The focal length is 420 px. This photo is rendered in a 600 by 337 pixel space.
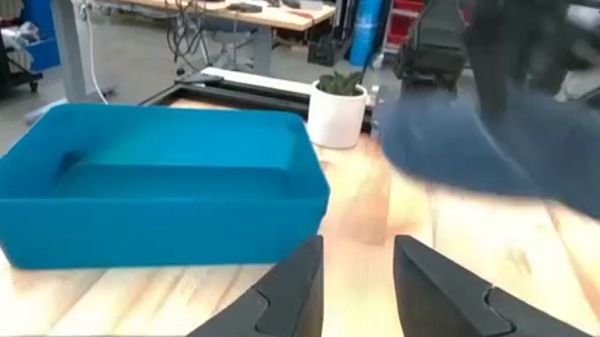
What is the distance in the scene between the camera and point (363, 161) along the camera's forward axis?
55.1 cm

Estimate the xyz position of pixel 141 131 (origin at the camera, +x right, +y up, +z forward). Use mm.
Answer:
(-169, 39, 460)

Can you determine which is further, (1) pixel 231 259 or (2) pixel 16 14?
(2) pixel 16 14

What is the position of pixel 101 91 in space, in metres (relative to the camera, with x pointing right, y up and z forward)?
(-1.363, 0.530, 2.980)

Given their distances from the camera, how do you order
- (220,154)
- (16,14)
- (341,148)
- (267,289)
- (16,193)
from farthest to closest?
(16,14)
(341,148)
(220,154)
(16,193)
(267,289)

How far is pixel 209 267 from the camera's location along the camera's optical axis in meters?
0.347

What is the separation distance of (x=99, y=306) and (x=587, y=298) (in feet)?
1.319

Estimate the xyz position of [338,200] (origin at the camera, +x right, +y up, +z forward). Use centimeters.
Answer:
(4.3, -3.5, 45.9)

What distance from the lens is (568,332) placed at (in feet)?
0.183

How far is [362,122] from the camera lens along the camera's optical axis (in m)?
0.632

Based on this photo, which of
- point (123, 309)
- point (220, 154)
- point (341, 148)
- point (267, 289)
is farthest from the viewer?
point (341, 148)

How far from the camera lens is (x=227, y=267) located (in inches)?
13.73

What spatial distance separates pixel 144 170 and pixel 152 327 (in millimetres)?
221

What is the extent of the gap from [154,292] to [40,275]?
8.7cm

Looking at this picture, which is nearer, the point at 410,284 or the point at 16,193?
the point at 410,284

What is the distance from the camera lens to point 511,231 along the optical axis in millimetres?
436

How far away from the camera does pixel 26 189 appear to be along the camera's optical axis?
36.5 centimetres

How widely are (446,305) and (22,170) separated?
39.1cm

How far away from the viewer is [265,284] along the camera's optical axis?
0.077 metres

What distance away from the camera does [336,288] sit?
13.27 inches

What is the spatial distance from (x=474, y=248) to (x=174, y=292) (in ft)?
0.925

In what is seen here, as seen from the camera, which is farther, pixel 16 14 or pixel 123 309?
pixel 16 14

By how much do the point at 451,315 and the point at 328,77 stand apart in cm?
52.7
